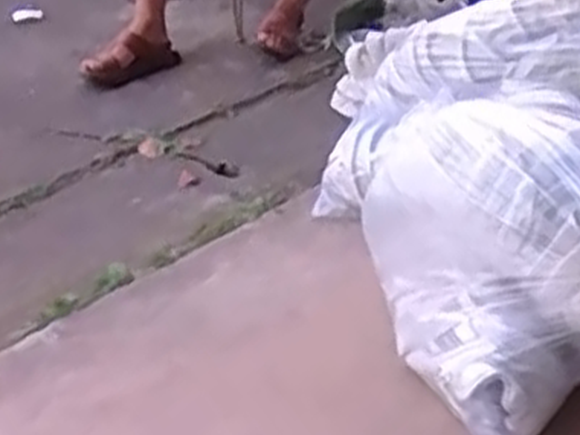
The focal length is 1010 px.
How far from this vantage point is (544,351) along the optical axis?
113.9 cm

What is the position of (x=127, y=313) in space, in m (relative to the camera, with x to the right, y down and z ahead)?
(-0.248, 0.147, 1.529)

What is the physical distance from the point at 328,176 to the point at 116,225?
39.2 centimetres

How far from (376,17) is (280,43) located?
11.89 inches

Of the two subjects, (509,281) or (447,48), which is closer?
(509,281)

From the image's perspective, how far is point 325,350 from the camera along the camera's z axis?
136.2 cm

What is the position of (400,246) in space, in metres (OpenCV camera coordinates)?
(0.155, 0.041, 1.414)

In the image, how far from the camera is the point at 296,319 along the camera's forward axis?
1.430 meters

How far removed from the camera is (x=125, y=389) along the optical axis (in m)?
1.328

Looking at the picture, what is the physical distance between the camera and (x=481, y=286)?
1224 millimetres

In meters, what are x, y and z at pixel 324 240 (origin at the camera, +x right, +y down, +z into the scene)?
(0.056, 0.038, 1.649)

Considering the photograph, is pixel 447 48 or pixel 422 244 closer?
pixel 422 244

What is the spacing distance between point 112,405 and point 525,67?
2.623ft

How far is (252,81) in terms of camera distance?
2.491 meters

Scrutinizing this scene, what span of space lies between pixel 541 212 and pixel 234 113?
1277 mm

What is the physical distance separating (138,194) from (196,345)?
61.2 centimetres

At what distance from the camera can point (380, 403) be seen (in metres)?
1.283

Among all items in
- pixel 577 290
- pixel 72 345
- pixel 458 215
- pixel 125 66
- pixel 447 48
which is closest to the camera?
pixel 577 290

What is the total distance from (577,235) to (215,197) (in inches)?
35.26

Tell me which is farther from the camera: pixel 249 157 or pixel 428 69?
pixel 249 157

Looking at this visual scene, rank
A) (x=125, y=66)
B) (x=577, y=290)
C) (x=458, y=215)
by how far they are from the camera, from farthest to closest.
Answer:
1. (x=125, y=66)
2. (x=458, y=215)
3. (x=577, y=290)

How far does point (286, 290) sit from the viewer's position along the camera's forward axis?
1507 mm

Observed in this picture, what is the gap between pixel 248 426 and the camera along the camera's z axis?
120.9 centimetres
